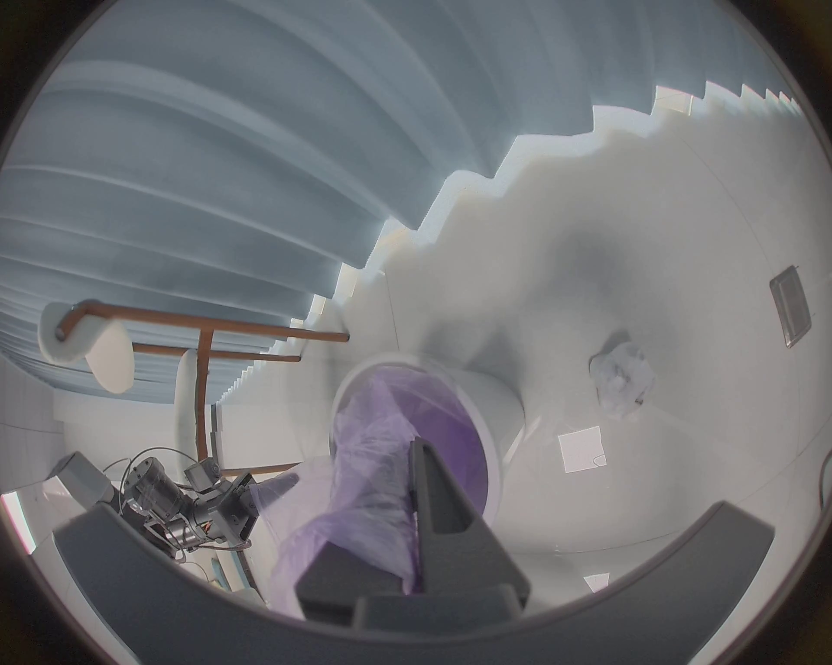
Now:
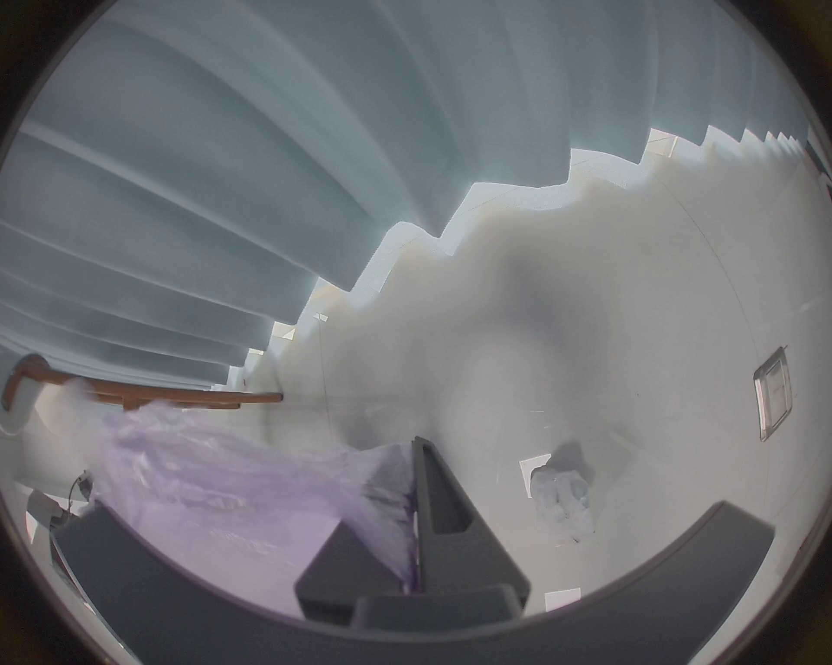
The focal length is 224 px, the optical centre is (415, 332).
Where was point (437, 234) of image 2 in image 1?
[491, 176]
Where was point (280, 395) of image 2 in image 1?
[346, 335]
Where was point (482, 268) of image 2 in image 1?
[531, 200]
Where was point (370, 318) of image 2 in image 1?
[436, 252]
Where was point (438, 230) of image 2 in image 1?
[491, 173]
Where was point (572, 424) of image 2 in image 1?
[619, 315]
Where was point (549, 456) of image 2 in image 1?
[602, 344]
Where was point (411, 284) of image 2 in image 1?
[471, 219]
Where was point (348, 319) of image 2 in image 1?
[414, 256]
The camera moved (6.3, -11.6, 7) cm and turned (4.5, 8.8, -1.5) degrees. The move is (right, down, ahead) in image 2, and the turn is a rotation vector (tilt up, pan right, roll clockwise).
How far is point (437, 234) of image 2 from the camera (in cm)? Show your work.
In image 1: (491, 176)
Lens distortion: too large to triangulate
Depth by eye: about 36.2 cm
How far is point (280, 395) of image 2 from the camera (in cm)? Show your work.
In image 1: (346, 335)
Lens distortion: too large to triangulate
Depth by eye: about 53.8 cm
